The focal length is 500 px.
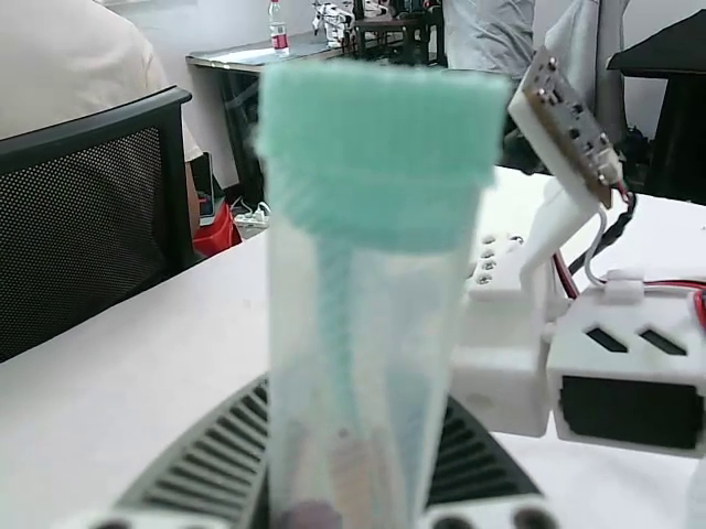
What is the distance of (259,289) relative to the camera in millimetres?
551

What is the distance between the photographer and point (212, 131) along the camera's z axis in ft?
7.650

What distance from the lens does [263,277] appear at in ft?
1.880

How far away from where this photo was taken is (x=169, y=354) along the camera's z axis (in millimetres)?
484

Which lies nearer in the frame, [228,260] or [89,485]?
[89,485]

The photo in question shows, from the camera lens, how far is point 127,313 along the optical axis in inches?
22.18

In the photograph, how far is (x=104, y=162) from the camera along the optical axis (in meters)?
0.561

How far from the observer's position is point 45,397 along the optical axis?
463 mm

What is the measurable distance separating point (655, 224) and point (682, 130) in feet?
3.106

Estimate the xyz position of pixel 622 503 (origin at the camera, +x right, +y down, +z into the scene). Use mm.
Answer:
(148, 131, 276)

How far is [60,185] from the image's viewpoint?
0.529 metres

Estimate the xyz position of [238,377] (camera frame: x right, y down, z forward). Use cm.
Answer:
(-10.1, 9.6, 43.4)

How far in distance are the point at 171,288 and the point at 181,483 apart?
1.636 feet

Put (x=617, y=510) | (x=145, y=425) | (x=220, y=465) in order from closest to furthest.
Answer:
1. (x=220, y=465)
2. (x=617, y=510)
3. (x=145, y=425)

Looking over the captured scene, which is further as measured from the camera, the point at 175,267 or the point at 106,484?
the point at 175,267

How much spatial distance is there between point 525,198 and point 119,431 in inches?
20.23

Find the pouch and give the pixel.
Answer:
(370, 288)

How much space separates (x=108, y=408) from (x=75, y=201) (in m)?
0.245
